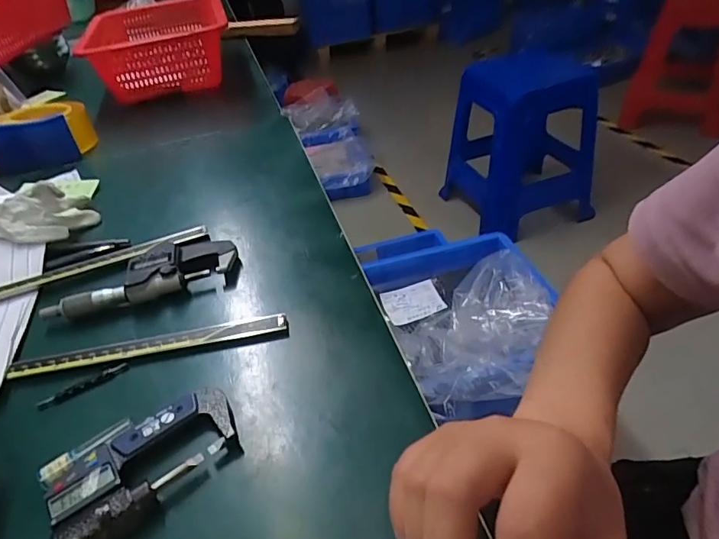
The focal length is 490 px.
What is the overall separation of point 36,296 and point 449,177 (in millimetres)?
1380

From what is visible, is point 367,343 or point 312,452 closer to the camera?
point 312,452

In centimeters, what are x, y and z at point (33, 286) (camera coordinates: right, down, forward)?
(-28.2, 1.5, 42.0)

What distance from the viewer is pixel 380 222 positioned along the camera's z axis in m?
1.81

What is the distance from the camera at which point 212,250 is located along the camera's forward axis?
1.422 ft

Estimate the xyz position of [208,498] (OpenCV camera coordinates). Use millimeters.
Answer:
(-87, 133, 283)

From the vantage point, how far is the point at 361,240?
181.5 cm

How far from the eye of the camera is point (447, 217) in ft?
5.43

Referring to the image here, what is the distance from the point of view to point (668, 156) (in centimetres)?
170.4

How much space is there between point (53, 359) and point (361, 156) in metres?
1.52

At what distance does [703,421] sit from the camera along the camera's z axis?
47.8cm

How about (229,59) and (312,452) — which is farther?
(229,59)

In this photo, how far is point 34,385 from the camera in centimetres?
34.8

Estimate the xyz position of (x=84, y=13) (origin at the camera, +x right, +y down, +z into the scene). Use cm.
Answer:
(-62.3, -58.1, 110.1)

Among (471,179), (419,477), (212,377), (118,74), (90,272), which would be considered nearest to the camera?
(419,477)

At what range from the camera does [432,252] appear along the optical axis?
923 millimetres

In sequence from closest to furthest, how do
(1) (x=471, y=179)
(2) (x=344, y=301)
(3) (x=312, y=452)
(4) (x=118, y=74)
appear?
(3) (x=312, y=452) → (2) (x=344, y=301) → (4) (x=118, y=74) → (1) (x=471, y=179)

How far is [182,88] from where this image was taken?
723 millimetres

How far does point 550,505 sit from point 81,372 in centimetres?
32.3

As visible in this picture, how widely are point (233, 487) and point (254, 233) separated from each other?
24.0 cm

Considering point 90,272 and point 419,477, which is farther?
point 90,272

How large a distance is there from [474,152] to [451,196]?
0.552 feet

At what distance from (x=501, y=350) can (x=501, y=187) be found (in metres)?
1.06
